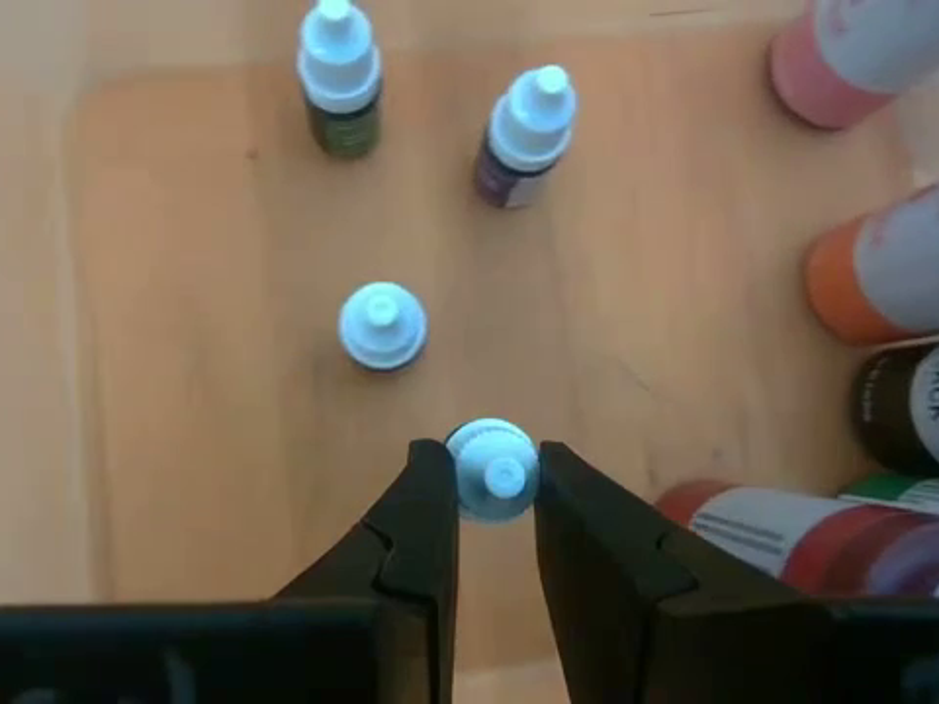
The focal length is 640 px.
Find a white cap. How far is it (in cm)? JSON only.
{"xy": [337, 61], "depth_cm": 12.8}
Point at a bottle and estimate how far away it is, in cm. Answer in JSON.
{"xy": [936, 264], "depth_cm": 13.2}
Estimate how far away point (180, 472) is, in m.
0.157
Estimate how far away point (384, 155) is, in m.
0.170
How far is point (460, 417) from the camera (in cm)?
16.3
